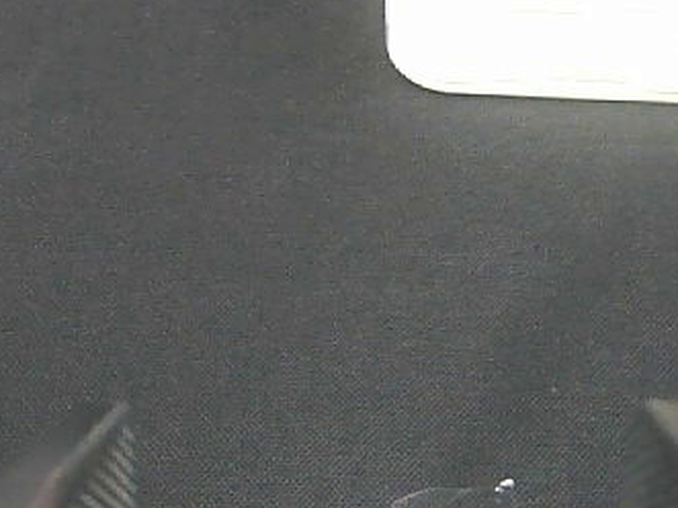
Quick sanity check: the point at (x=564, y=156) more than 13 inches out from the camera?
Yep

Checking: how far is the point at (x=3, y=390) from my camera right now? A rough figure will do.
15 inches

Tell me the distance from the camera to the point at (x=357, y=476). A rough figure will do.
15 inches

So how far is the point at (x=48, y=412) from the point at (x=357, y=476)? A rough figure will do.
5 inches

